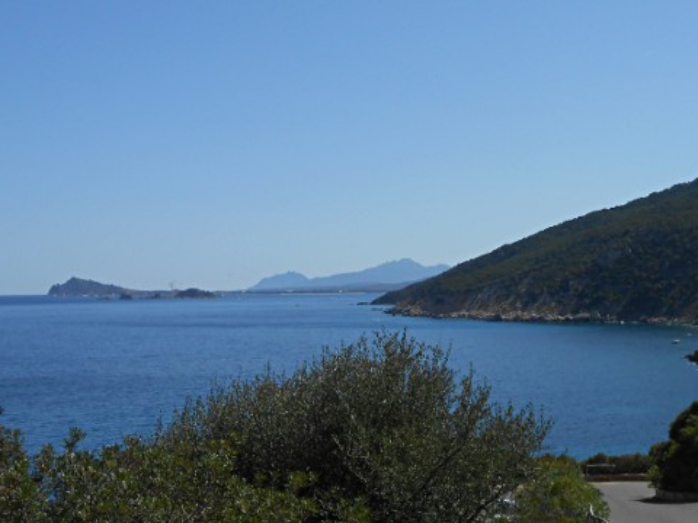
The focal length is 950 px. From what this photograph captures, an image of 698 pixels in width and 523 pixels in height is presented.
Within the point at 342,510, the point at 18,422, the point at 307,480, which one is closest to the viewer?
the point at 342,510

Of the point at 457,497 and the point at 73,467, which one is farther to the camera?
the point at 457,497

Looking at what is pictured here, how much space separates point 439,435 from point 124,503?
23.0 ft

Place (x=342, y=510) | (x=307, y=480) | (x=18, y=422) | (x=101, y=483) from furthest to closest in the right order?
1. (x=18, y=422)
2. (x=307, y=480)
3. (x=342, y=510)
4. (x=101, y=483)

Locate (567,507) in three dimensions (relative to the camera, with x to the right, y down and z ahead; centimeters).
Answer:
(512, 578, 2201)

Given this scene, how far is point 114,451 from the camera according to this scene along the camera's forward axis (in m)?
12.0

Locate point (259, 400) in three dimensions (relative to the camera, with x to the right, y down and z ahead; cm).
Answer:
(-175, 272, 1867)

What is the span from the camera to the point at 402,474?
14.9m

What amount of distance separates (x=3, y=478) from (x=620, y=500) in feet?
88.8

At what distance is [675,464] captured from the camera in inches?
1348

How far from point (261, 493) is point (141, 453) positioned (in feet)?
5.43

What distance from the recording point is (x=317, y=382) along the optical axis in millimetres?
18122

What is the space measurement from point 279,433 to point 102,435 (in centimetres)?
3545

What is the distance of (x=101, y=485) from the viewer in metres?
10.1

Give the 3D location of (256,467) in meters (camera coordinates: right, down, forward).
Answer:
(-1.68, 3.76, 17.40)

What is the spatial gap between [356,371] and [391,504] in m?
3.31

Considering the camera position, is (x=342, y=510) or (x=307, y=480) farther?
(x=307, y=480)

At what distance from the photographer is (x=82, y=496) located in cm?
1003

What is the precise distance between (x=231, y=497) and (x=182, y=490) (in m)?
0.65

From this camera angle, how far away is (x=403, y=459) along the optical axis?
50.4 ft

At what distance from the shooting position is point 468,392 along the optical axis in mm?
16718

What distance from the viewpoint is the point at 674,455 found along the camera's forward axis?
34.4 metres

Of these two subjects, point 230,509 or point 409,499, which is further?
point 409,499
